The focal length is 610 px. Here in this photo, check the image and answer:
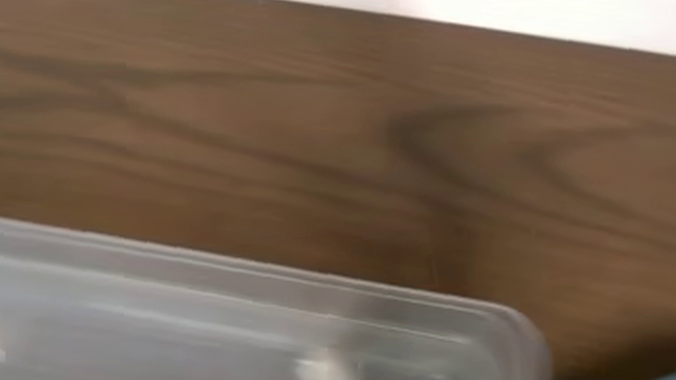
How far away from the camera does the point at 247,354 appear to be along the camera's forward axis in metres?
0.317

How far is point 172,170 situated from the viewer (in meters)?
0.375

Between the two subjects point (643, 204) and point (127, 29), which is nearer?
point (643, 204)

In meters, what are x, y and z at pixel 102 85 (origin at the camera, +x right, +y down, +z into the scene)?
(-0.149, -0.067, 0.407)

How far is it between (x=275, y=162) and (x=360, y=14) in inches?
5.21

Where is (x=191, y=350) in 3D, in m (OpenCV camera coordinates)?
(-0.075, 0.083, 0.319)

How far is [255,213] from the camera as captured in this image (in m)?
0.359

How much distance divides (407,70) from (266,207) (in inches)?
5.29

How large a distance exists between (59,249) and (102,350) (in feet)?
0.215

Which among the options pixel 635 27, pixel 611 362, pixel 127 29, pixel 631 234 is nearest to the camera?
pixel 611 362

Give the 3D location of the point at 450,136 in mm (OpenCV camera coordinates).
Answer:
(72, -34, 383)

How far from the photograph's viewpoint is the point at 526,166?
1.217ft

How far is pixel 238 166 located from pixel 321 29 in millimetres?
120

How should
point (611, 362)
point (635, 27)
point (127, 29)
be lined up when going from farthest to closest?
point (127, 29), point (635, 27), point (611, 362)

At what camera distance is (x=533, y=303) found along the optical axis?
0.328 metres

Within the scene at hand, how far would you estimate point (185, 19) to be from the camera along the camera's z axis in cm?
43.2

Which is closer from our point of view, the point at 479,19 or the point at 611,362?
the point at 611,362

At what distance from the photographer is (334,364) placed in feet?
1.026

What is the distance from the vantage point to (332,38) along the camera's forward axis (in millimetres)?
423

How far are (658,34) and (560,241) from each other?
0.542ft

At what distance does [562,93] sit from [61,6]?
0.347m

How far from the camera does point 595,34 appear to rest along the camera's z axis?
1.327 feet

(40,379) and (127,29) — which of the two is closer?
(40,379)
